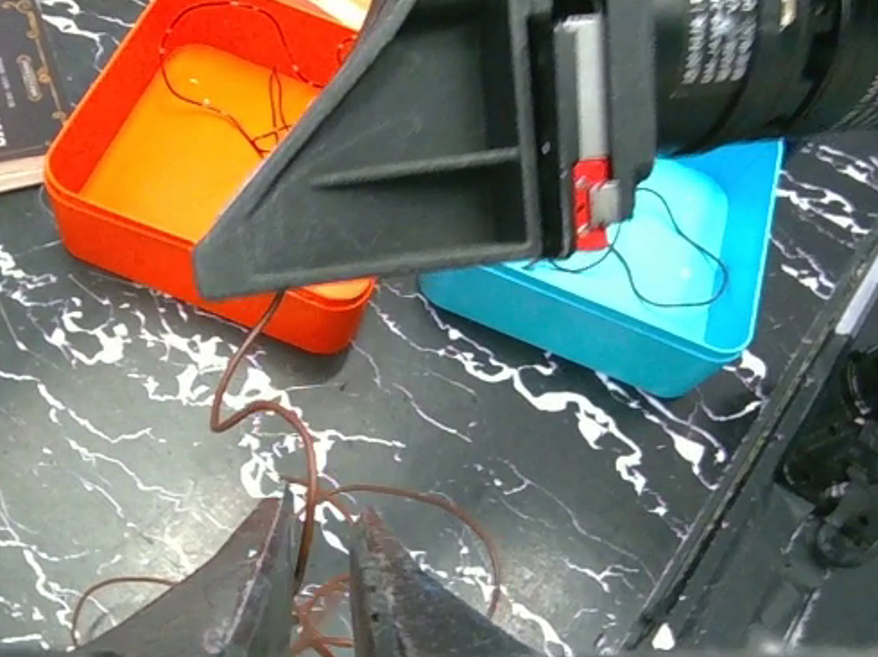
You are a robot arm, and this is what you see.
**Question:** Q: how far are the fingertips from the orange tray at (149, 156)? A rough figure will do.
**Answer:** 39 cm

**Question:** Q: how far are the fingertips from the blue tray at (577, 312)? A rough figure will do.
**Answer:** 32 cm

